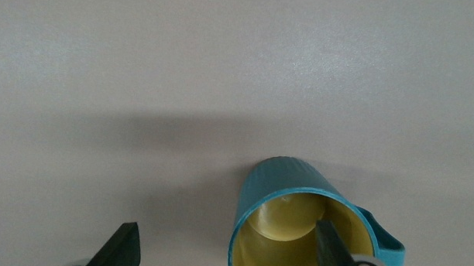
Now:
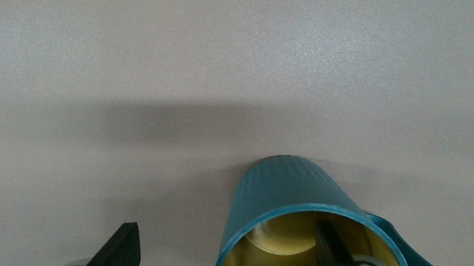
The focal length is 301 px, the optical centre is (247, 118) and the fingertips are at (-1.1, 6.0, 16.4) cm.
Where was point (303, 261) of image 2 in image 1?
[301, 247]
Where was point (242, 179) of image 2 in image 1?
[249, 176]
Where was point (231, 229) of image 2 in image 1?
[239, 219]
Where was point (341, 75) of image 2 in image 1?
[331, 91]
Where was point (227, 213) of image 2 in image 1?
[234, 206]
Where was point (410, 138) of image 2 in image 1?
[387, 144]
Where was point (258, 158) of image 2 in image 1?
[261, 159]
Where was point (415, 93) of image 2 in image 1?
[391, 107]
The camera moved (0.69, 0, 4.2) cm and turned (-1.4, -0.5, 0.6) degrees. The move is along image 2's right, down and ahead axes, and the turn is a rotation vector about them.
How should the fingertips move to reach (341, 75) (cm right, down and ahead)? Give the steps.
In image 1: (331, 91)
Lens distortion: small
Without the rotation = (331, 91) rotated by (1.4, 0.5, -0.6) degrees = (334, 83)
Parallax in y = 83 - 75 = 8 px, too small to triangulate
Depth by eye ≈ 19.9 cm
Right of the camera = (x - centre x) × depth / focal length = (341 - 247) × 19.9 / 301 = 6.2 cm
Down from the camera = (y - centre y) × depth / focal length = (75 - 118) × 19.9 / 301 = -2.8 cm
From the fingertips = (right, down, depth) - fingertips = (6.2, -2.8, 19.9) - (-1.1, 6.0, 16.4) = (7.3, -8.8, 3.5) cm
Between the fingers? no
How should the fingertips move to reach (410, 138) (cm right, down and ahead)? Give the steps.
In image 1: (387, 144)
Lens distortion: small
Without the rotation = (387, 144) rotated by (1.4, 0.5, -0.6) degrees = (390, 135)
Parallax in x = 390 - 410 = -20 px
Pixels from centre = 390 - 247 = 143 px
Depth = (focal length × move right - pixels from centre × move ahead) / parallax = (301 × 0.69 - 143 × 4.2) / (-20) = (207.69 - 600.6) / (-20) = -392.91 / (-20) = 19.6 cm
Right of the camera = (x - centre x) × depth / focal length = (410 - 247) × 19.6 / 301 = 10.6 cm
Down from the camera = (y - centre y) × depth / focal length = (138 - 118) × 19.6 / 301 = 1.3 cm
From the fingertips = (right, down, depth) - fingertips = (10.6, 1.3, 19.6) - (-1.1, 6.0, 16.4) = (11.7, -4.7, 3.2) cm
Between the fingers? no
